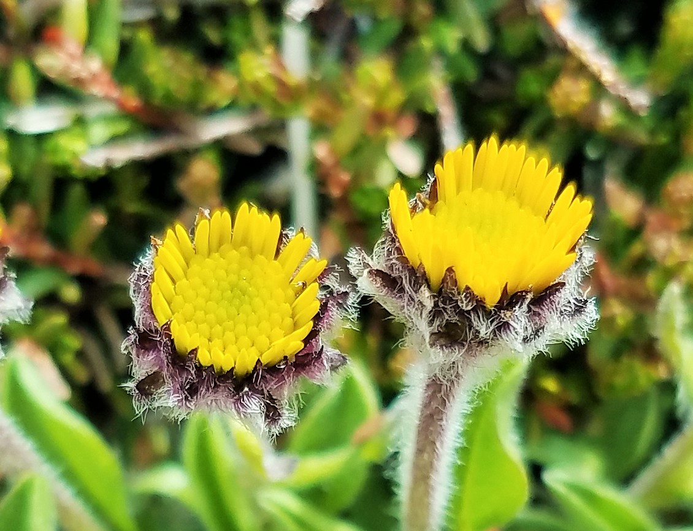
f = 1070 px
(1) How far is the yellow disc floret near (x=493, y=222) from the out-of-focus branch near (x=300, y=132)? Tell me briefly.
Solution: About 3.1 cm.
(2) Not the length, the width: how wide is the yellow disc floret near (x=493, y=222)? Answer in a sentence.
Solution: I'd say 1.1 cm.
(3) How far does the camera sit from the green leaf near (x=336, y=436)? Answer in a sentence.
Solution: It's roughly 8.6 cm from the lens.
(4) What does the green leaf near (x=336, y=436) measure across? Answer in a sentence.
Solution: My estimate is 0.6 cm.
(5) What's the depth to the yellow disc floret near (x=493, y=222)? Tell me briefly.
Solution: About 6.0 cm from the camera.
